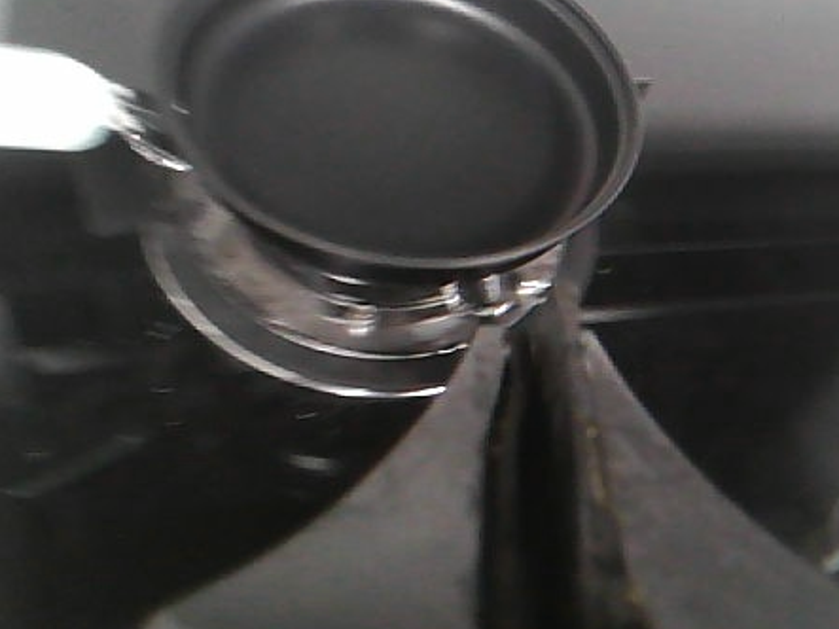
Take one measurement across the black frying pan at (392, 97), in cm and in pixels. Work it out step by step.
True span ≈ 15.6 cm
Edges: (166, 82), (638, 118)
Span in the image = √((638 - 166)² + (118 - 82)²) = 473 px
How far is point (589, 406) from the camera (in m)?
0.094
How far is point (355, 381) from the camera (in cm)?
32.2
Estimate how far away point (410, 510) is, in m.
0.074
